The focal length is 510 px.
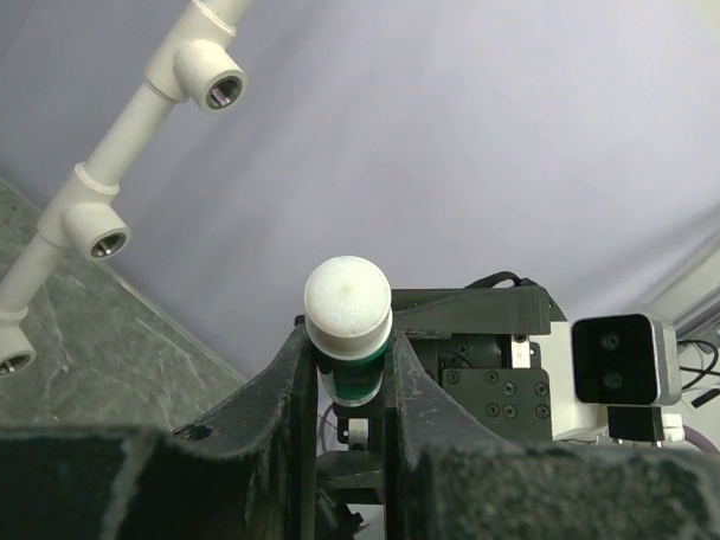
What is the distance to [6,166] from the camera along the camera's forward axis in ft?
2.77

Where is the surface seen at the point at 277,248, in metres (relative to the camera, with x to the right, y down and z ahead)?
(-0.133, -0.036, 0.842)

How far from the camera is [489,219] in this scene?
0.80 meters

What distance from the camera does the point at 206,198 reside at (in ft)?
2.70

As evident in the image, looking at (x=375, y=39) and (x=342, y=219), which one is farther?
(x=342, y=219)

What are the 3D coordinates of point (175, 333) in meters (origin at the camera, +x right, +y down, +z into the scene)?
(-0.297, 0.103, 0.835)

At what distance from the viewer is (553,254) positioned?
819mm

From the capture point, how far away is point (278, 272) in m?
0.86

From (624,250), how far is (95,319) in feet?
2.68

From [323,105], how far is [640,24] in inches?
17.93

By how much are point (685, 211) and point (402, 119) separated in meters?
0.47

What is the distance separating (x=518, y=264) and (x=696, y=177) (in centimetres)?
30.0

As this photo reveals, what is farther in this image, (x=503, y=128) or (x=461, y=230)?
(x=461, y=230)

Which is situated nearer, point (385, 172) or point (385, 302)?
point (385, 302)

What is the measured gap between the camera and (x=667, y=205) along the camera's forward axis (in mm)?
783

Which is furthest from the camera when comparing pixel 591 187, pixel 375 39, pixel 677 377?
pixel 591 187

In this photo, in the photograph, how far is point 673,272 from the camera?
32.39 inches

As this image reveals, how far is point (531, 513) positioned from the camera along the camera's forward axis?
0.03m

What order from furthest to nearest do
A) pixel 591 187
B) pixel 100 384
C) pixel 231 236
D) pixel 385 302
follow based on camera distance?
pixel 231 236 → pixel 591 187 → pixel 100 384 → pixel 385 302

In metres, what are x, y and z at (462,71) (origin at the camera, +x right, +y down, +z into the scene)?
(0.147, -0.283, 0.727)

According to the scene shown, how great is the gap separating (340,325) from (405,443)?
3.7 centimetres

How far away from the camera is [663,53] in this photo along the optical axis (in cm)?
70.5

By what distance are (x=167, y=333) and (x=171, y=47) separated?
57.1 centimetres
